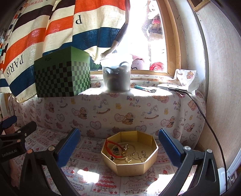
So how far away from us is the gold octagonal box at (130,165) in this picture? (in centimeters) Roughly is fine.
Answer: 13 centimeters.
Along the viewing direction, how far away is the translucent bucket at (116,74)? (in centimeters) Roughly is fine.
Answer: 23 centimeters.
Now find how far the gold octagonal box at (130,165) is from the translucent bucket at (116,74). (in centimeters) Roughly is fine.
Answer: 21 centimeters.
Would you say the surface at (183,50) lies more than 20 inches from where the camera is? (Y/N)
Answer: N.
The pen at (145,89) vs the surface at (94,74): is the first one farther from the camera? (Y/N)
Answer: N.
